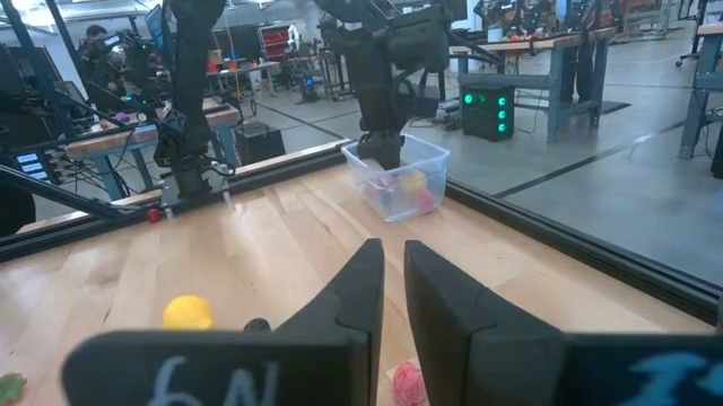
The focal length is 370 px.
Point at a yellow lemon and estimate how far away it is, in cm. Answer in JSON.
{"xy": [186, 314], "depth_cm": 36.5}
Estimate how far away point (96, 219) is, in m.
0.70
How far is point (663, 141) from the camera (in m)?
2.79
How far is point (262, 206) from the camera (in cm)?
67.5
